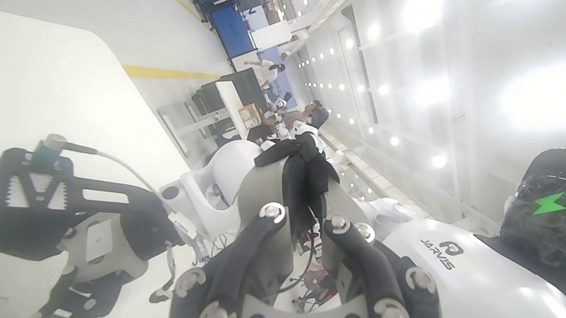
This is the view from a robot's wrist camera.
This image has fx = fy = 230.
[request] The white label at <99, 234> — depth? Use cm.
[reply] 21.7 centimetres.
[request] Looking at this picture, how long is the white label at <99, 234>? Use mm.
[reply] 34 millimetres.
